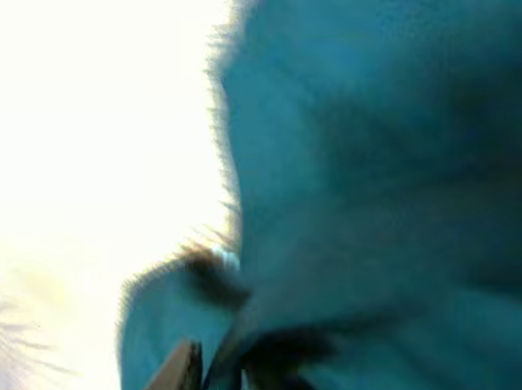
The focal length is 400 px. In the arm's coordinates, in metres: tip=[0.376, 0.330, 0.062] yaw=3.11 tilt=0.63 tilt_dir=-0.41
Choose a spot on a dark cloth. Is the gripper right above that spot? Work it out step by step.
Dark cloth: at (419, 108)
Where the gripper would land: (314, 282)
Offset right in the picture ≈ 0.028 m
Offset up in the picture ≈ 0.062 m
Picture right, in the arm's axes = (cos(yaw), sin(yaw)) = (cos(3.11), sin(3.11)) = (-1.000, 0.032)
Picture up, in the arm's axes = (-sin(yaw), cos(yaw)) = (-0.032, -1.000)
Move = offset right · picture right + offset up · picture up = 0.028 · (-1.000, 0.032) + 0.062 · (-0.032, -1.000) = (-0.030, -0.061) m
Target = tip + move = (0.376, 0.330) + (-0.030, -0.061) = (0.346, 0.269) m
Length of the move = √((-0.030)² + (-0.061)²) = 0.068 m
Lined up (within 0.02 m)? 0.068 ≥ 0.02, so no
